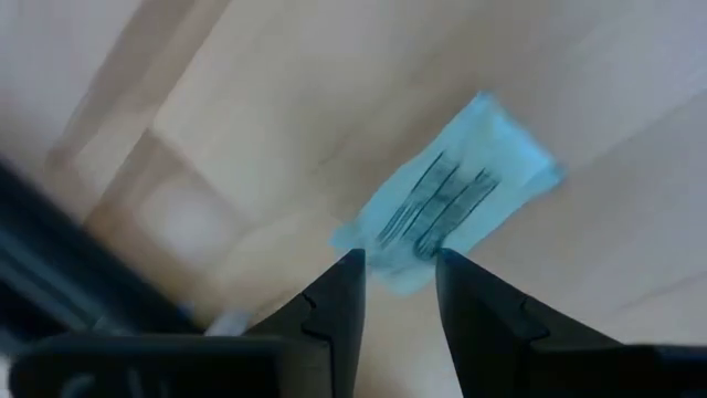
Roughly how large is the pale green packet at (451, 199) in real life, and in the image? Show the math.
Physical span ≈ 5.9 cm
Endpoints: (373, 273), (525, 132)
Span in pixels = √((525 - 373)² + (273 - 132)²) = 207 px
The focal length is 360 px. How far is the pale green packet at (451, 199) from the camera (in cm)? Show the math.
Depth = focal length × physical span / span in pixels = 360 × 5.9 / 207 = 10.3 cm
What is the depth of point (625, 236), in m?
0.095
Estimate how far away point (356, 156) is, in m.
0.098
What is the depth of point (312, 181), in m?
0.103
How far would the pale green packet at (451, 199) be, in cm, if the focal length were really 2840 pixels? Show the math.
Depth = focal length × physical span / span in pixels = 2840 × 5.9 / 207 = 80.9 cm
